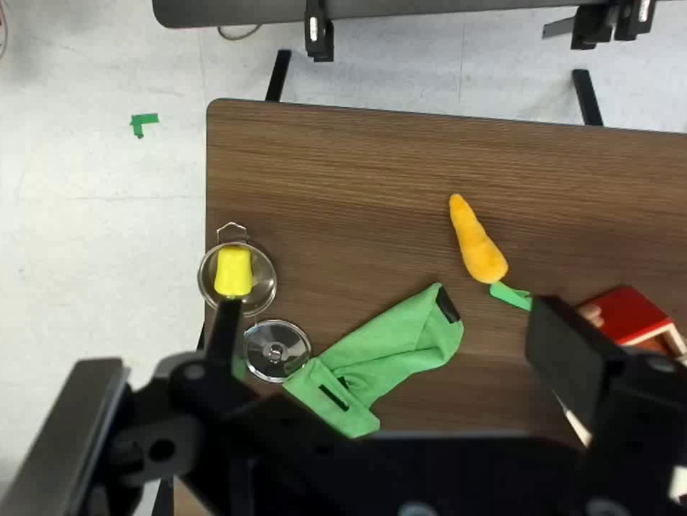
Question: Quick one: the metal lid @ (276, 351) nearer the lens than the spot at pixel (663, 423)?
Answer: no

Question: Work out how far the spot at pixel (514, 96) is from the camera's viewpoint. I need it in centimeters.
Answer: 135.0 cm

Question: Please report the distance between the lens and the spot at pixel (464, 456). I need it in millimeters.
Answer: 93 mm

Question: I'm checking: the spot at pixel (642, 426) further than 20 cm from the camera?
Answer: no

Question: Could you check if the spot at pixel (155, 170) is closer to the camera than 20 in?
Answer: no

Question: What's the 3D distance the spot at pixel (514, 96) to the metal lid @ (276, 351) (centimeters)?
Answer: 98.1 cm

